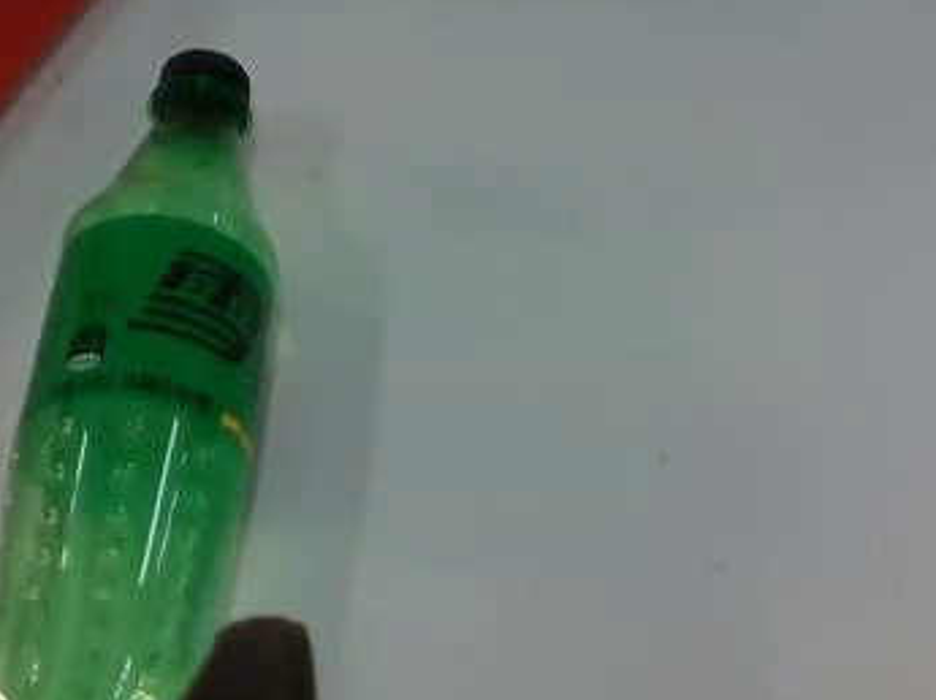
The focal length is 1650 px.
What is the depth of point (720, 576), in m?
0.44
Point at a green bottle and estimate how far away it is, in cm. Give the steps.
Pixel: (131, 473)
Endpoints: (17, 432), (248, 493)
Span in the image = sqrt((248 - 17)^2 + (493 - 432)^2) = 239 px
Real span ≈ 6.0 cm
Distance = focal length * real span / span in the image = 1650 * 6.0 / 239 = 41.4 cm
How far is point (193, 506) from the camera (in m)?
0.40
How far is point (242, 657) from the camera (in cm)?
10.8
